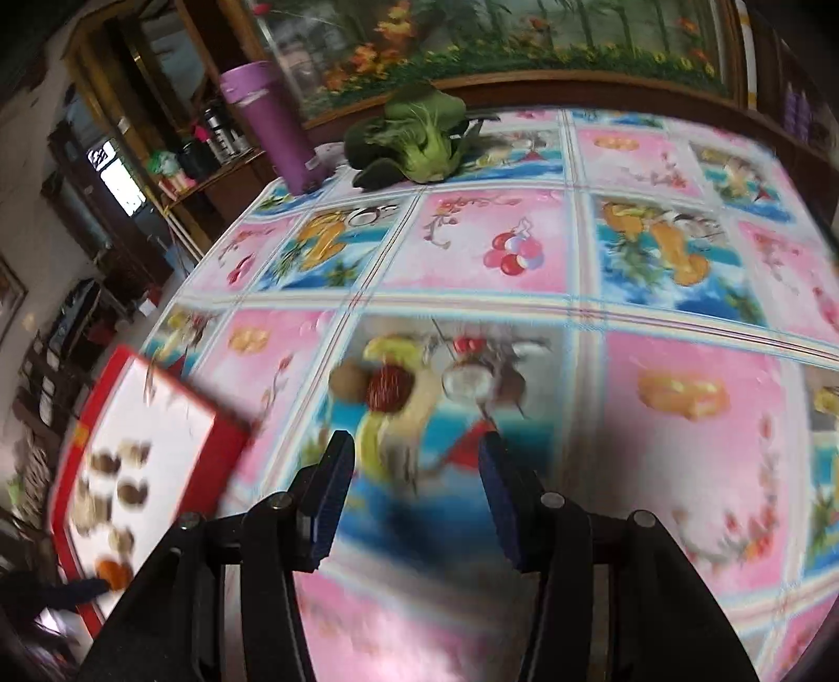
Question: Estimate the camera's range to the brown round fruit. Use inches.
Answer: 6.1

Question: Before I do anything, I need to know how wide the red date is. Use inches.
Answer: 0.8

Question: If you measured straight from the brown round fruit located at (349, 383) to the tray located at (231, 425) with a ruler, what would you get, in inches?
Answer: 3.1

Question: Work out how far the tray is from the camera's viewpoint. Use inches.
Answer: 6.4

